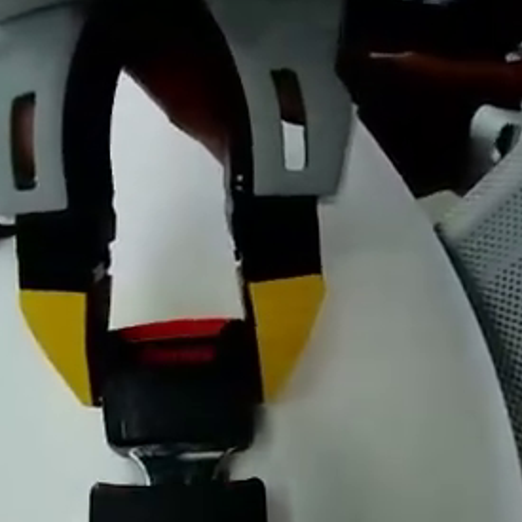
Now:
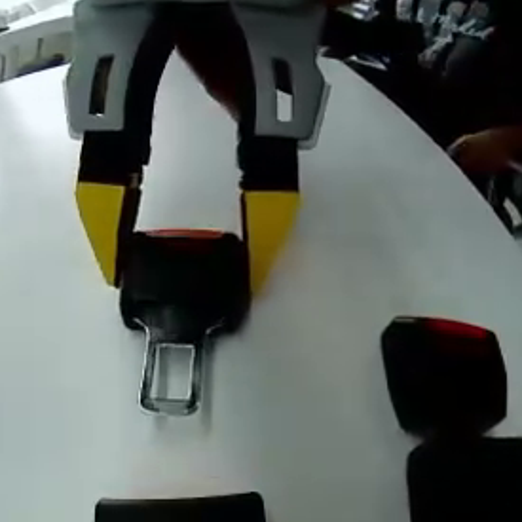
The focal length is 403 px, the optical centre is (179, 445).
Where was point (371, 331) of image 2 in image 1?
hidden
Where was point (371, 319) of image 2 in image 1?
hidden
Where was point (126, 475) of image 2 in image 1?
out of view
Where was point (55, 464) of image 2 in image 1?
out of view
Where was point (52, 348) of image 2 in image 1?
out of view
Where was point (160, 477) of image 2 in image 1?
out of view
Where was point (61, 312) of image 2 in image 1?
out of view
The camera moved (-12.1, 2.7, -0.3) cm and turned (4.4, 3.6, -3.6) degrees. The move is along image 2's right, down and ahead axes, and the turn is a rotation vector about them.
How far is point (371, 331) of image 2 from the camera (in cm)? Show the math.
Match in image 1: hidden, so can't triangulate
Estimated depth ≈ 16.0 cm
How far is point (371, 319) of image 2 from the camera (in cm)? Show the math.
Match in image 1: hidden, so can't triangulate
Estimated depth ≈ 16.2 cm
